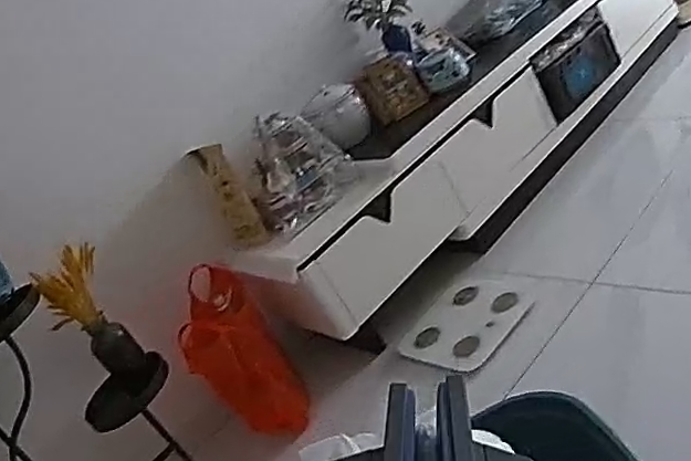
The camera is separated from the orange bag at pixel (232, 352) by 1.51 meters.
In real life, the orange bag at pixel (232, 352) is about 0.44 meters long.
